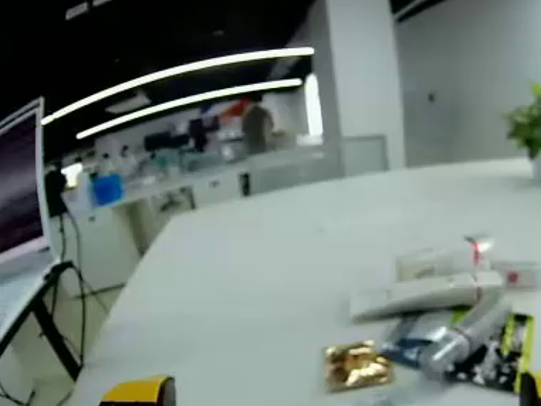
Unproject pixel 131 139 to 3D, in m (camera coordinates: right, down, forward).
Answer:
(-2.499, -1.171, 4.886)

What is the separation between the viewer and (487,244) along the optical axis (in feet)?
1.185

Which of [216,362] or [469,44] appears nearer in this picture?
[216,362]

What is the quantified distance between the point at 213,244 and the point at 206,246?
18 mm

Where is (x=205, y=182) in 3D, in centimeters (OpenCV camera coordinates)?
(-53.4, -17.5, 242.2)

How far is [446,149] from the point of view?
2.773m

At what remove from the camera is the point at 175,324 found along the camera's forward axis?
0.390 metres

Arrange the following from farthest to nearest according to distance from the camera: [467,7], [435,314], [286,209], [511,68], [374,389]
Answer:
[467,7]
[511,68]
[286,209]
[435,314]
[374,389]

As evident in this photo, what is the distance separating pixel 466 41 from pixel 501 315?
10.073ft

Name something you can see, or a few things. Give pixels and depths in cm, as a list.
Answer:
- white table (266,270): 50.5 cm

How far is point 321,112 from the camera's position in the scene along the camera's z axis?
306.0 centimetres

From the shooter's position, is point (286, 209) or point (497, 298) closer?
point (497, 298)

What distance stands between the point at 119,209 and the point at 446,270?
106.01 inches

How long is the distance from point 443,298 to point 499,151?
268.0 centimetres

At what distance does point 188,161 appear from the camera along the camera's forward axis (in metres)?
3.691

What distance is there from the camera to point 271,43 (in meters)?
4.289

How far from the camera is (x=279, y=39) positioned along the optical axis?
13.727 feet

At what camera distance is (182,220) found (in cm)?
105.6
